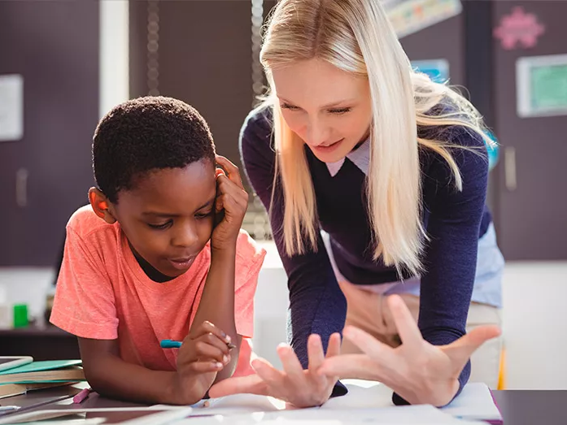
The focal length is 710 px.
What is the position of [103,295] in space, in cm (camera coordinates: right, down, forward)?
(-27, 13, 107)

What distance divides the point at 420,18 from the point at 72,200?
197 centimetres

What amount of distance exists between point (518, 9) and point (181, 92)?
171cm

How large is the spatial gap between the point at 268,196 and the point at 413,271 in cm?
32

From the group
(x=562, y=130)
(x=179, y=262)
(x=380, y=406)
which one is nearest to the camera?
(x=380, y=406)

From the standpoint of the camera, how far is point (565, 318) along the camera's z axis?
310 centimetres

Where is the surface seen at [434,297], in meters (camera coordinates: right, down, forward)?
(0.23, 0.13, 1.06)

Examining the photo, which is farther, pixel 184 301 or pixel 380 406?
pixel 184 301

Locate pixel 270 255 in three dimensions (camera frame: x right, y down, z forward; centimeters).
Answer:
(-6, 19, 305)

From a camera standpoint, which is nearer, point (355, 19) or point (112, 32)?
point (355, 19)

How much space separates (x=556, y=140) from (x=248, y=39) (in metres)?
1.60

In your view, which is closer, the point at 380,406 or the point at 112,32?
the point at 380,406

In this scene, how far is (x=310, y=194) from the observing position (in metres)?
1.26

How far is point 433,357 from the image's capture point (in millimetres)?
844

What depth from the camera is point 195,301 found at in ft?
3.69

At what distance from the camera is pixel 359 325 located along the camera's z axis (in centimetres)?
158

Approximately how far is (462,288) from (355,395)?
245mm

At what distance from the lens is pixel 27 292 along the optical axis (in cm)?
370

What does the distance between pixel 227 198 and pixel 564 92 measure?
2.58m

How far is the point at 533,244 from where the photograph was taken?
3204 mm

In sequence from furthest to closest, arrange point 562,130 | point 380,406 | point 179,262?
1. point 562,130
2. point 179,262
3. point 380,406

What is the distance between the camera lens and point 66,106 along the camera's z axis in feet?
12.0

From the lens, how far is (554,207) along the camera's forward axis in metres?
3.19
